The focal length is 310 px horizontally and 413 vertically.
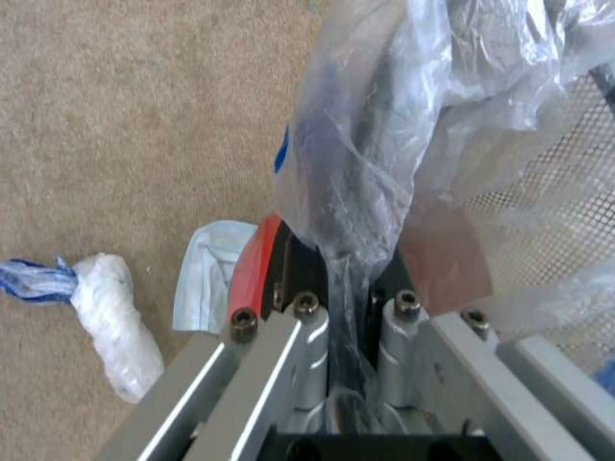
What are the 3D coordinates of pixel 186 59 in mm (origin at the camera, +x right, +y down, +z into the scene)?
(-164, -174, 426)

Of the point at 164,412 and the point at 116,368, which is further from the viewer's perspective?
the point at 116,368

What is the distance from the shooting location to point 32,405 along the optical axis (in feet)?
1.11

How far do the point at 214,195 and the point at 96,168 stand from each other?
0.14 meters

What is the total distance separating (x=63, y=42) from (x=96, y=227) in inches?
7.11

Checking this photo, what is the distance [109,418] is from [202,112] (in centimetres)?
30.2

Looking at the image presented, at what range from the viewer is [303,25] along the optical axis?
0.48 metres

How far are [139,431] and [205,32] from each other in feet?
1.50

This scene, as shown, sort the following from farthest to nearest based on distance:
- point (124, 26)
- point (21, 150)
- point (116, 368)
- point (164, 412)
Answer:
1. point (124, 26)
2. point (21, 150)
3. point (116, 368)
4. point (164, 412)

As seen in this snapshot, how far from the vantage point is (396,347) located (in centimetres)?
9.4

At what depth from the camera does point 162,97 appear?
0.41 m

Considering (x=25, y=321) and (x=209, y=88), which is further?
(x=209, y=88)

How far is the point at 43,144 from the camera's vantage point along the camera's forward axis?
1.208ft

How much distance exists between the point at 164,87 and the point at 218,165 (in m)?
0.10

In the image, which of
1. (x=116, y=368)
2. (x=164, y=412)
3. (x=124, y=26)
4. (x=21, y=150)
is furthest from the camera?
(x=124, y=26)

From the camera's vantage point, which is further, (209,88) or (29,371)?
(209,88)

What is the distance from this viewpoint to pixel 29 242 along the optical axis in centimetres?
35.3

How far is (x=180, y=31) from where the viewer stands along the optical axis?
0.43 m

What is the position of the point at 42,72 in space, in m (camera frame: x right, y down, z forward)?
(-0.319, -0.142, 0.377)

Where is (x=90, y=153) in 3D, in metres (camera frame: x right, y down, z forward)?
(-0.264, -0.070, 0.380)

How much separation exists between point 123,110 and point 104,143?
1.53 inches

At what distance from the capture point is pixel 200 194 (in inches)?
16.18

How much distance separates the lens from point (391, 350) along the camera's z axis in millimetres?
95
